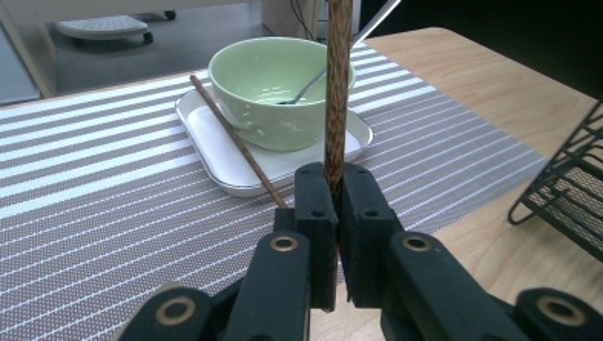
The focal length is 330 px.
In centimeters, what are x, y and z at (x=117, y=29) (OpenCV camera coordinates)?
(-90.3, -68.8, 161.0)

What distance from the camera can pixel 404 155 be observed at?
1.018 ft

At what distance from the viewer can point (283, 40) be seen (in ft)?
1.047

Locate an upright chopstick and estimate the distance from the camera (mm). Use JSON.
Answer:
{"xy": [338, 88], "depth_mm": 92}

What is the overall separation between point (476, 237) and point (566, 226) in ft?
0.180

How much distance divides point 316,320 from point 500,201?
18.7 centimetres

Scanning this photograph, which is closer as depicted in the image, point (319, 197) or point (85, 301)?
point (319, 197)

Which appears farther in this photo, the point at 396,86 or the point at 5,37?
the point at 5,37

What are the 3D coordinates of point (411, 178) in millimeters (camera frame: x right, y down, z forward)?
(95, 7, 290)

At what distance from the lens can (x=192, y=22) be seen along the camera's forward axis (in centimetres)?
195.2

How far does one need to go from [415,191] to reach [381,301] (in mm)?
212

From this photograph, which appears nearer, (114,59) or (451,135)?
(451,135)

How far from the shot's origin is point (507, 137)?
1.129 ft

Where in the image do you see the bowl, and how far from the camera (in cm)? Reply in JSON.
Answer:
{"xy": [273, 88], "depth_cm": 33.0}

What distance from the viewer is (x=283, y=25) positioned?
1.787 metres

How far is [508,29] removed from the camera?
3.135 feet

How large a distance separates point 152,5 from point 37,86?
0.518 m

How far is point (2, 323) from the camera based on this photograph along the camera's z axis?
0.182m

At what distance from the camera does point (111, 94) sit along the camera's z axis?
0.350m
